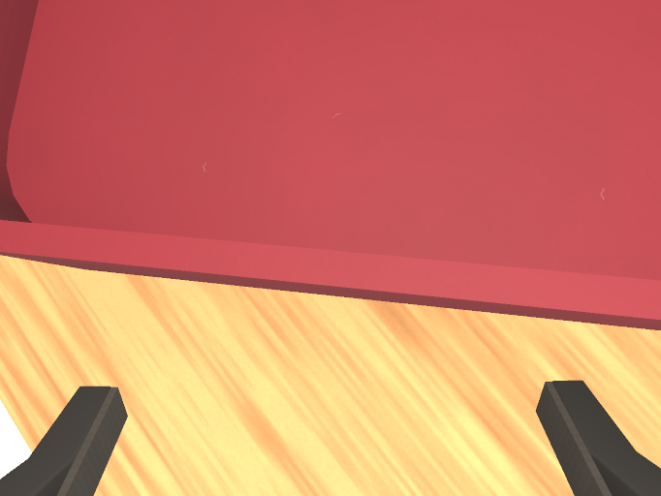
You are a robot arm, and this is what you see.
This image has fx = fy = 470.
Depth reading at the spot at pixel [538, 442]?
A) 124 mm B) 87 mm C) 177 mm D) 61 mm
A)
What distance is the spot at pixel [376, 309] from the camera at?
A) 135 mm B) 242 mm
A)
Check whether the distance from the camera to the spot at pixel [184, 294] is below 83 mm.
A) Yes B) No
B)
Estimate the distance from the camera to the spot at pixel [601, 73].
A) 93 mm B) 134 mm
B)
Let me know the depth of the spot at pixel [345, 208].
A) 69 mm B) 194 mm C) 138 mm D) 98 mm
C)
